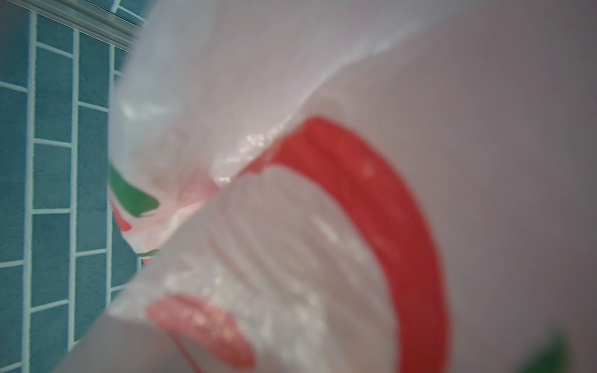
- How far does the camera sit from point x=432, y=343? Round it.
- About 10 cm from the camera.
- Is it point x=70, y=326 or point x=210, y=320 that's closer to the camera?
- Going with point x=210, y=320.
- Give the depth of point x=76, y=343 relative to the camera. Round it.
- 32 cm from the camera.
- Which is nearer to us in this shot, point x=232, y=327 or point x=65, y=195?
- Point x=232, y=327 is the nearer one.
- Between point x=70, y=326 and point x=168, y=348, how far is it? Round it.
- Looks like 37 cm.
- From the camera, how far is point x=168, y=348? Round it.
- Roughly 10 cm from the viewpoint.
